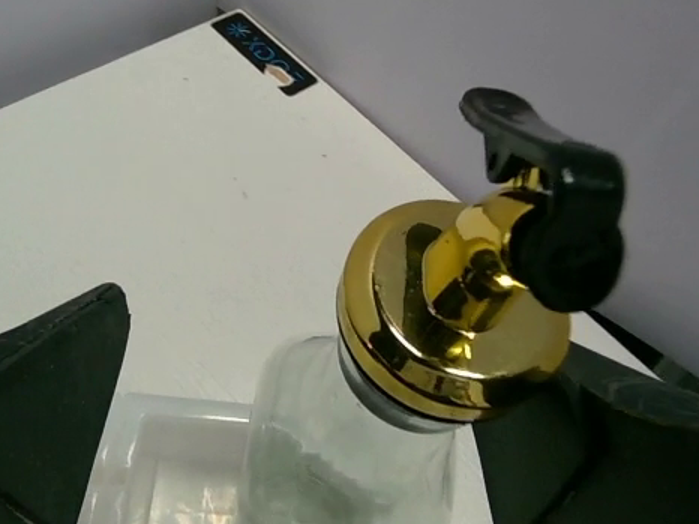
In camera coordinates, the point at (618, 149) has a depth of 36.9 cm.
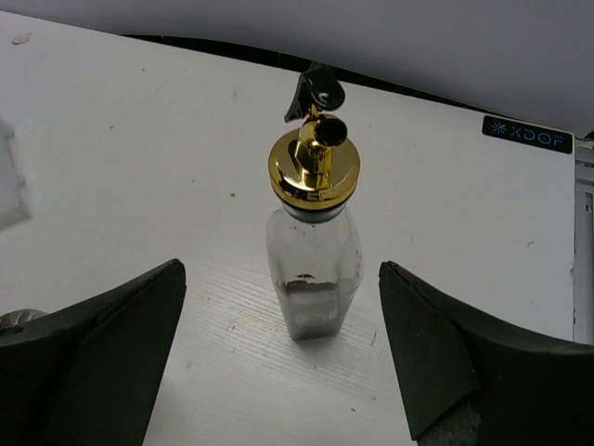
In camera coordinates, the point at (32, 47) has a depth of 56.9 cm.
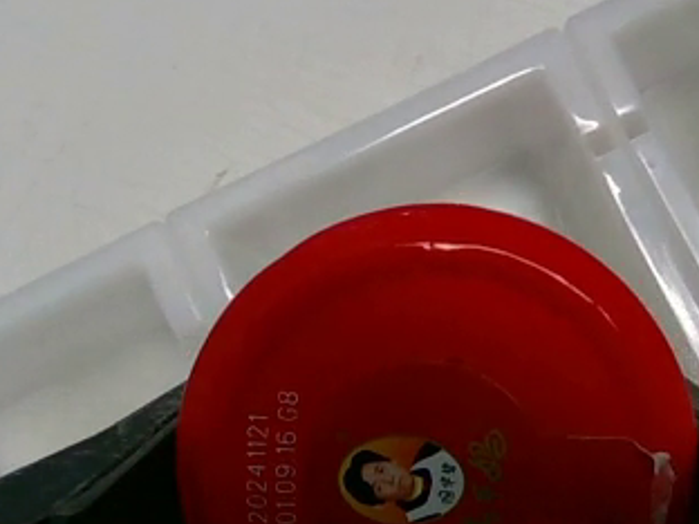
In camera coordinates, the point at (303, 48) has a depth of 33.0 cm.
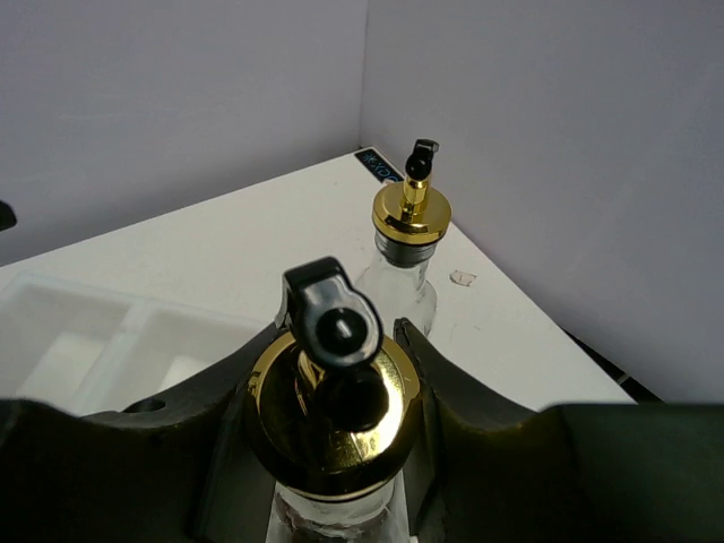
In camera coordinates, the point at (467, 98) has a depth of 49.6 cm.
